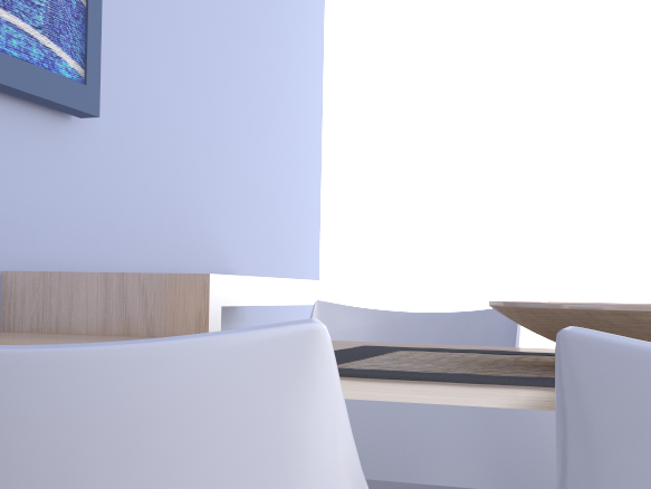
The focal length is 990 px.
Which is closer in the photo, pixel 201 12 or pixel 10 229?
pixel 10 229

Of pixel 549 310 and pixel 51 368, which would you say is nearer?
pixel 51 368

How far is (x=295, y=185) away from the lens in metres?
3.76

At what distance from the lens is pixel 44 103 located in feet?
6.74

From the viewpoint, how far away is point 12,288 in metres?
1.97

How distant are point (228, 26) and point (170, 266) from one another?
85cm

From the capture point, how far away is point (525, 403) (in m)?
0.84

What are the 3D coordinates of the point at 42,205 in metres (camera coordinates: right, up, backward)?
(-0.61, 0.08, -2.12)

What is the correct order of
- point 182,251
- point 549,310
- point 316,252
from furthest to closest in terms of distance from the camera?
point 316,252, point 182,251, point 549,310

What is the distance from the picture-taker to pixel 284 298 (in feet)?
7.37

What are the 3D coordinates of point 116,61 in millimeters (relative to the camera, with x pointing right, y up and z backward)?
(-516, 450, -2437)

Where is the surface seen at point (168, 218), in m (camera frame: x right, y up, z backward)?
(-0.43, 0.07, -2.71)

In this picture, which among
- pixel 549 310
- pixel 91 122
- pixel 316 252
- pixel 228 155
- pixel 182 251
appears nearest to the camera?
pixel 549 310

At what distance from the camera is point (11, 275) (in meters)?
1.97

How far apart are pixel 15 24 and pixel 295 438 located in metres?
1.53

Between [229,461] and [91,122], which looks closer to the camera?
[229,461]

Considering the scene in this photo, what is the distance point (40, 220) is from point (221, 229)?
3.30 feet

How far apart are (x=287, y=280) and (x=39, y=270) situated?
0.55 metres

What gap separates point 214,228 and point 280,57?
866 millimetres

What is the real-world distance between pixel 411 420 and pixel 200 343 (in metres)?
0.29

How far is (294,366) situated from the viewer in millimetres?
600

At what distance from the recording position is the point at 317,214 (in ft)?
13.2

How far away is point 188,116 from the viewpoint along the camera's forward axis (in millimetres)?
2838
